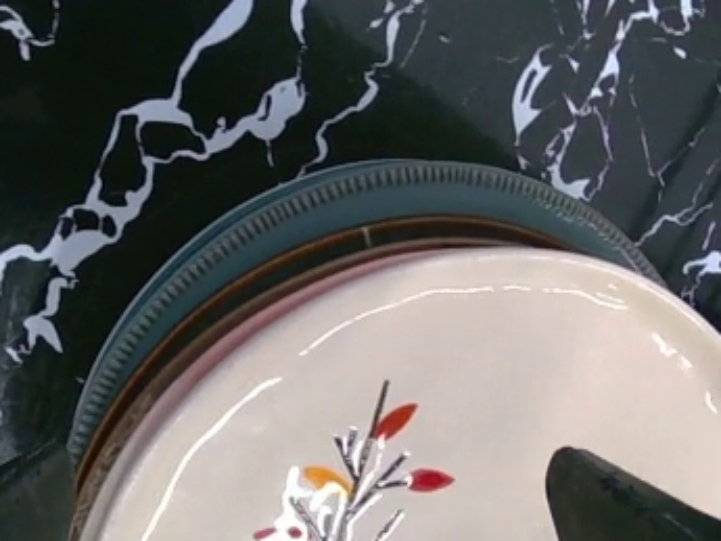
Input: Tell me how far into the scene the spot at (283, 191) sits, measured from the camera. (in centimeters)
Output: 22.7 cm
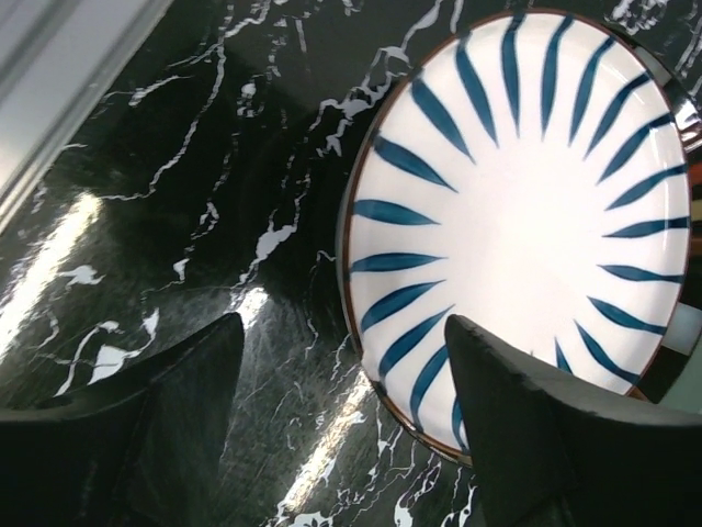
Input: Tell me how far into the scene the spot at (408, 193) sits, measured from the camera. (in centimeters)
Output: 17.2 cm
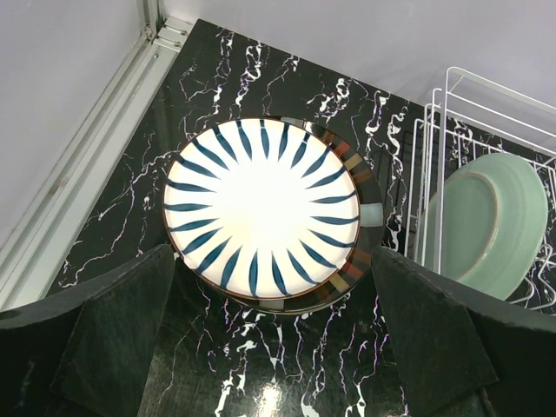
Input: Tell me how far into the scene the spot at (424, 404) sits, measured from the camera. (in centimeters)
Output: 9.9 cm
